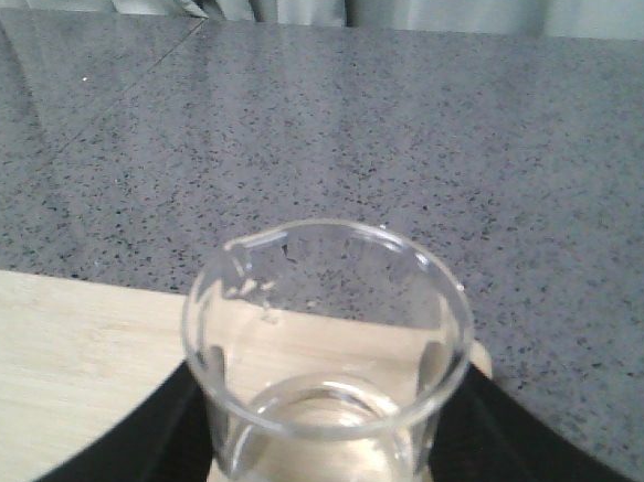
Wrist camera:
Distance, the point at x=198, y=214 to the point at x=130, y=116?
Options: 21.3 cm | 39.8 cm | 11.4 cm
11.4 cm

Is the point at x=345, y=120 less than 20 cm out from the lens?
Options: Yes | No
No

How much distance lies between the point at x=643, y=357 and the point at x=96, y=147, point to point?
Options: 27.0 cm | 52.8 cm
27.0 cm

